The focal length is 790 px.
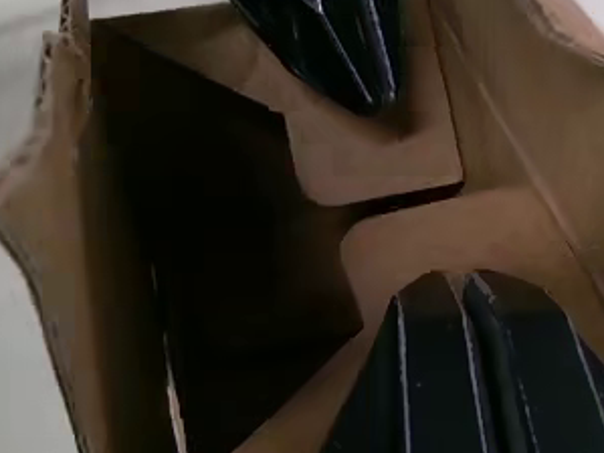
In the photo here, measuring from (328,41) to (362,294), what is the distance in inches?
1.60

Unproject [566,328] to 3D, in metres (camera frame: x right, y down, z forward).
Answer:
(0.026, 0.010, 0.076)

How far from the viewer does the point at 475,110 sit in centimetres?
13.1

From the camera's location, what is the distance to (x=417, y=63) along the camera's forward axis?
144 millimetres

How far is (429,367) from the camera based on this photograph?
0.229 ft

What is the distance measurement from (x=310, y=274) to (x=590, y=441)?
0.272 ft

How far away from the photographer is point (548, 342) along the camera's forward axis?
0.239 feet

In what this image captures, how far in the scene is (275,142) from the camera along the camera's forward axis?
14.6 cm

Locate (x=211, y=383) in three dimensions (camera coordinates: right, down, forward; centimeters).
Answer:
(-1.5, 2.7, 13.7)

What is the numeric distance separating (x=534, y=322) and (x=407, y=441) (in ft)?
0.071

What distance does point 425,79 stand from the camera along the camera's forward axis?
0.142m

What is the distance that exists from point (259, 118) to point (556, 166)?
5.9cm

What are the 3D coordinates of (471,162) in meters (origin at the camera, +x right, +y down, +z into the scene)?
(0.029, -0.011, 0.135)

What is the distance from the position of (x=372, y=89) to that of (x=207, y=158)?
0.035 m

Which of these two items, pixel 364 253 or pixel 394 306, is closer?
pixel 394 306

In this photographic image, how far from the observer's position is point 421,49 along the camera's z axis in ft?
0.474

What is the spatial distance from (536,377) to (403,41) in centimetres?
7.7

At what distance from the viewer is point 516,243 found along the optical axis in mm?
111

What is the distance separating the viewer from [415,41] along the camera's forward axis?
0.145 meters
